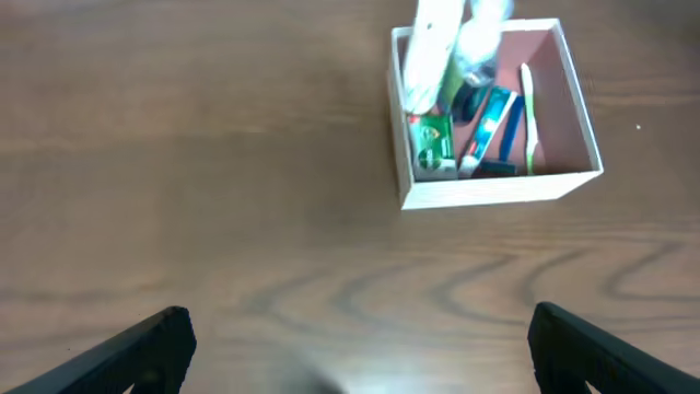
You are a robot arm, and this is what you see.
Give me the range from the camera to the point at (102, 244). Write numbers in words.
seventeen inches
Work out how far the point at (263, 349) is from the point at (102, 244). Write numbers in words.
nine inches
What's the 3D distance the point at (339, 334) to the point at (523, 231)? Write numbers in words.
ten inches
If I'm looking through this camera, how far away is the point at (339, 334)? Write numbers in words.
fifteen inches
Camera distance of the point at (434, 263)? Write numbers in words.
sixteen inches
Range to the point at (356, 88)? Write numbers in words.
nineteen inches
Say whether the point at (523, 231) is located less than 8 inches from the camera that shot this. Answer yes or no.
no
